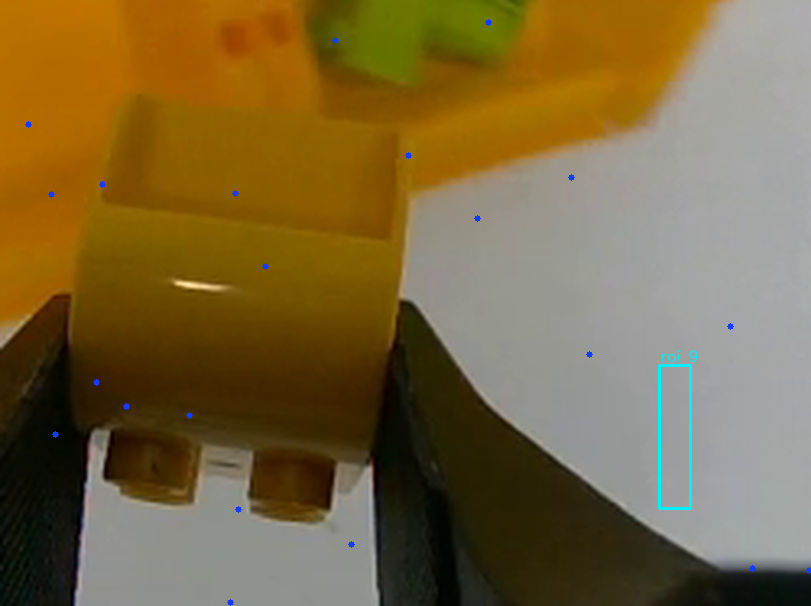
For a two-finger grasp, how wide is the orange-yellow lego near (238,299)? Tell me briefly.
roughly 3.3cm

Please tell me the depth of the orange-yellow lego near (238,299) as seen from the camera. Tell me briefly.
Somewhere near 12.8cm.

